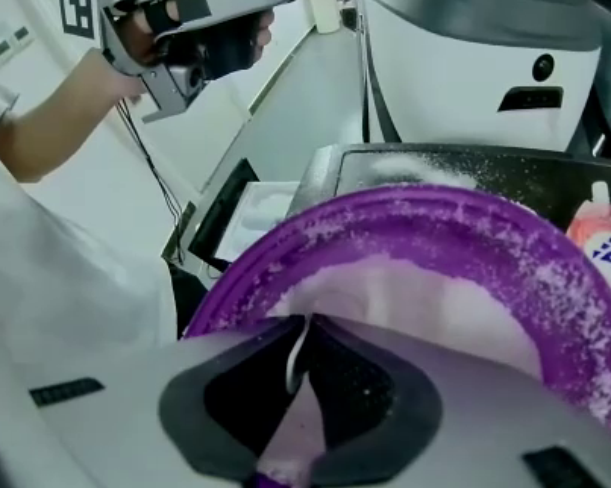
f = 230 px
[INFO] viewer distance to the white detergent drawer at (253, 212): 16 in
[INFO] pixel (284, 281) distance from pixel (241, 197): 13 in
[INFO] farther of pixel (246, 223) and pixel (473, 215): pixel (246, 223)
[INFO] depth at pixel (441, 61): 11 in
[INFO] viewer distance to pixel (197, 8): 3 in
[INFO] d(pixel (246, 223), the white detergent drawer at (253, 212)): 1 in
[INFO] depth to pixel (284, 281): 5 in
